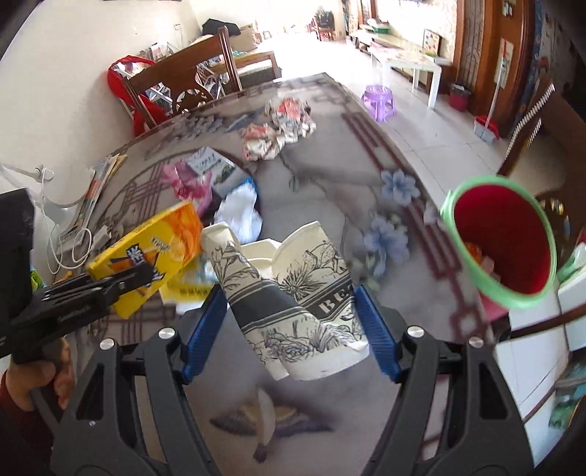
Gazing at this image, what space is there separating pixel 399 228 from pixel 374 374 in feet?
0.55

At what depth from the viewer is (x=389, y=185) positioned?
0.947ft

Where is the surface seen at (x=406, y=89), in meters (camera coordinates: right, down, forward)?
(1.218, -1.477, 1.812)

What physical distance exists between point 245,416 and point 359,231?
24.8cm

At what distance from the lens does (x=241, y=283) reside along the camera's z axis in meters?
0.10

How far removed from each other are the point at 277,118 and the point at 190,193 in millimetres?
182

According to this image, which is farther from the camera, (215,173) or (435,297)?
(215,173)

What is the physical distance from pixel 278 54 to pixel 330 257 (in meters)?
4.21

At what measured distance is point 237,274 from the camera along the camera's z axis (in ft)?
0.33

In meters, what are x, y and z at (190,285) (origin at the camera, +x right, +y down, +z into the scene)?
(-0.110, 0.061, 0.225)

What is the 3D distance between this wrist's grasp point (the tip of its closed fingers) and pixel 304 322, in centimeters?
3.8

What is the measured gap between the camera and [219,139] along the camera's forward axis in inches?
16.99

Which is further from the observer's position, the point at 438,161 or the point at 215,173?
the point at 438,161

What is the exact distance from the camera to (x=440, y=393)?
14.4 cm

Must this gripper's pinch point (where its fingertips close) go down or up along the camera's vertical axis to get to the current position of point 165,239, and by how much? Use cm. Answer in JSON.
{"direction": "up", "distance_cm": 2.7}

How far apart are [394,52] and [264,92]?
6.321 feet

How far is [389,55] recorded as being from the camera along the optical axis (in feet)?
4.57

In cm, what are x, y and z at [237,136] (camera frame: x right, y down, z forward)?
(-10.9, -19.0, 42.2)

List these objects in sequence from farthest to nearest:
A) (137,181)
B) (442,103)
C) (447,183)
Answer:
(442,103) > (447,183) > (137,181)

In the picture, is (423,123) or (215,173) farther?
(423,123)

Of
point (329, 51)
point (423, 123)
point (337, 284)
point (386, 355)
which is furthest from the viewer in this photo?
point (329, 51)

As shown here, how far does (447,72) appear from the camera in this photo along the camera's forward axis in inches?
58.09

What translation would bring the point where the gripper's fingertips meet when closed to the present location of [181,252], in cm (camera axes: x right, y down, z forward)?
(-11.0, -1.4, 7.4)

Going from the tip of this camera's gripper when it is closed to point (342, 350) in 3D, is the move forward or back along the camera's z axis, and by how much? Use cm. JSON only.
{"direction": "back", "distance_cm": 4.2}

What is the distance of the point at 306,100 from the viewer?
45.6cm

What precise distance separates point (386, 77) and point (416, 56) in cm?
48.1

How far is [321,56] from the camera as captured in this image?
2.65 metres
